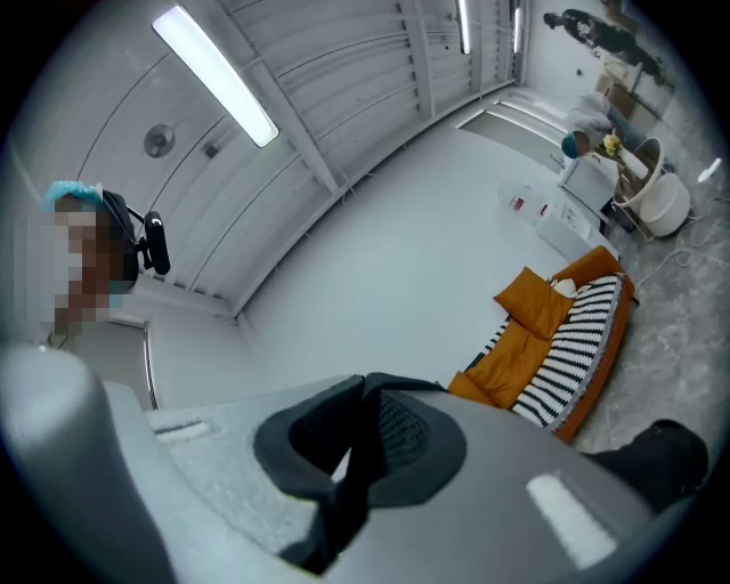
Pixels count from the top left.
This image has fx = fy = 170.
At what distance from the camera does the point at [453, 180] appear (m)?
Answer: Approximately 1.65 m.
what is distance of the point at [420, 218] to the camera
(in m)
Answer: Approximately 1.64 m.
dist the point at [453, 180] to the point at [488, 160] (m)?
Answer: Approximately 0.68 m.
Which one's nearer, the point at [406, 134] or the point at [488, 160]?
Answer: The point at [488, 160].
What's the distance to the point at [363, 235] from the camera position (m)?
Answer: Approximately 1.78 m.
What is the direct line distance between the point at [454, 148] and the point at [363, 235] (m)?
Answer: Approximately 1.82 m.
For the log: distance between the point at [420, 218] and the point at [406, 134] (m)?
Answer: Approximately 1.41 m.
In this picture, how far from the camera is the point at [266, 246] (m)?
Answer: Approximately 1.86 m.
